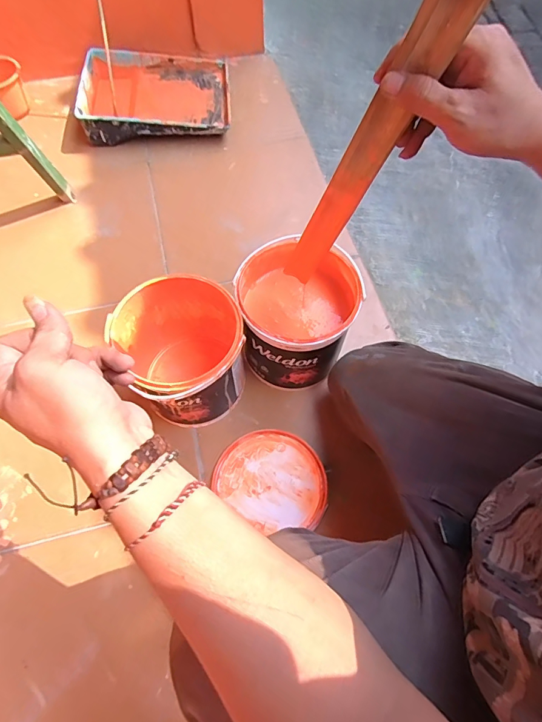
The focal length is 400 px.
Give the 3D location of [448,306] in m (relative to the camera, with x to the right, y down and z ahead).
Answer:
(0.370, -0.114, 0.825)

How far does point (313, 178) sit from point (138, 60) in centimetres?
60.6

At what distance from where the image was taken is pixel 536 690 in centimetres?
20.2

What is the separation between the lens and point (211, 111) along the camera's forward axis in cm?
101.3

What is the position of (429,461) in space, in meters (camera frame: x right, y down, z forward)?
(0.174, 0.110, 0.436)

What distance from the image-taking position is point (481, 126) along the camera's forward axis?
278mm

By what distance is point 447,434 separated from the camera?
45.5 centimetres

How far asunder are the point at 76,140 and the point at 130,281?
47.3 centimetres

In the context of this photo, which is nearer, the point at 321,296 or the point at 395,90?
the point at 395,90

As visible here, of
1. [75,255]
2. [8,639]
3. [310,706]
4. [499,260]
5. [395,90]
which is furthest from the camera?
[499,260]

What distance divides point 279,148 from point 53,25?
0.688 metres

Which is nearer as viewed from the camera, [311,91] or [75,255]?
[75,255]

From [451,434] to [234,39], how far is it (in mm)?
1260

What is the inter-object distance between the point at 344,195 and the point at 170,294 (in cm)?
30.9

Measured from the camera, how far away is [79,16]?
3.412ft

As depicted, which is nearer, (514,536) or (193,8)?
(514,536)

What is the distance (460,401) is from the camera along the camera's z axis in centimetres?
47.8

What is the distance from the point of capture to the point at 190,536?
0.216 m

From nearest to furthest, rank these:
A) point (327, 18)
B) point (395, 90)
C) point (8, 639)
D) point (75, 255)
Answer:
point (395, 90) < point (8, 639) < point (75, 255) < point (327, 18)

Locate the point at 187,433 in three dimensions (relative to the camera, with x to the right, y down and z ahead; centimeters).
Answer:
(-13.8, 12.1, 65.8)

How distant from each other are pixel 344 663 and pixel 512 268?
1.004 m

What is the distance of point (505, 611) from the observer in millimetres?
236

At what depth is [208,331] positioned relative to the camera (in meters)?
0.725
